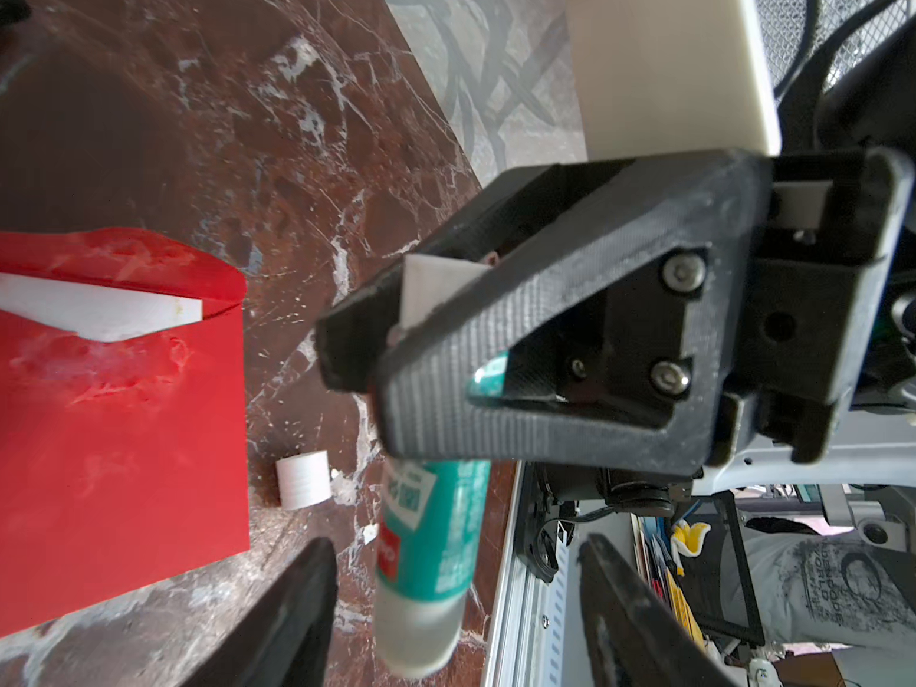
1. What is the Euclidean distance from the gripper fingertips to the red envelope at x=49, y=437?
approx. 14.7 cm
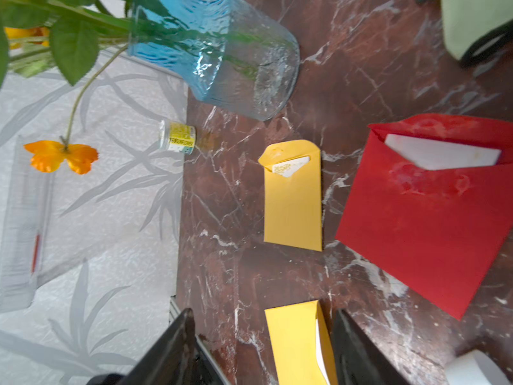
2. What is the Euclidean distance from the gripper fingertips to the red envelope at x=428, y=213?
approx. 15.1 cm
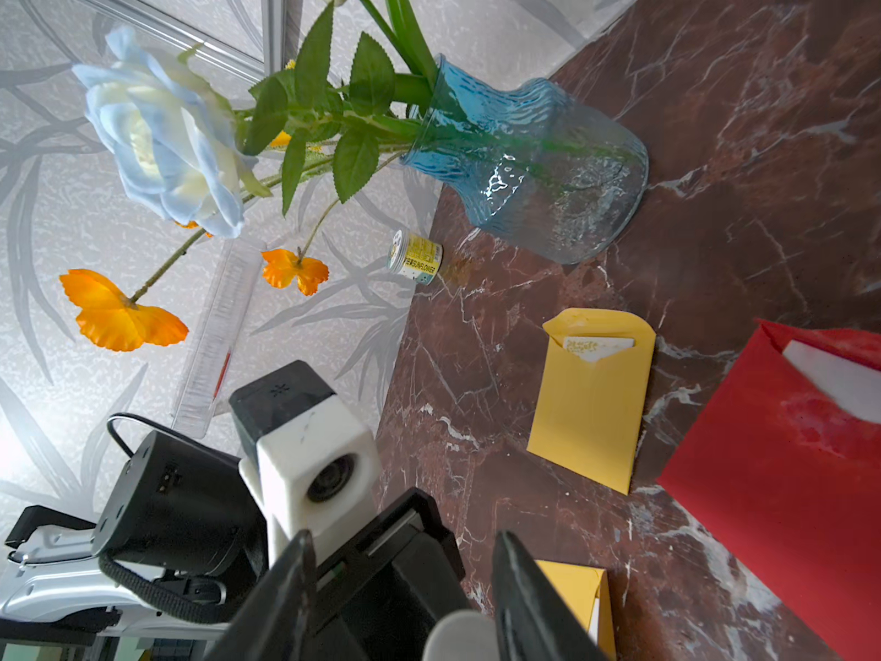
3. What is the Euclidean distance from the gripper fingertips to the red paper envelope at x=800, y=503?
approx. 21.5 cm
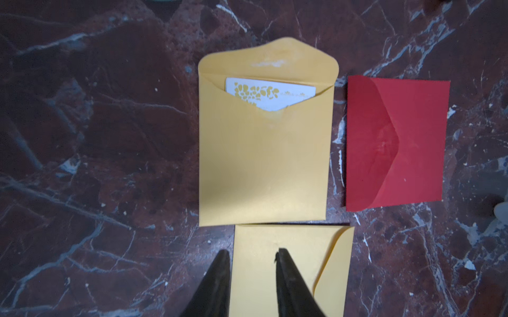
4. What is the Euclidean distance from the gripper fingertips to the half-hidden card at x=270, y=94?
approx. 10.8 cm
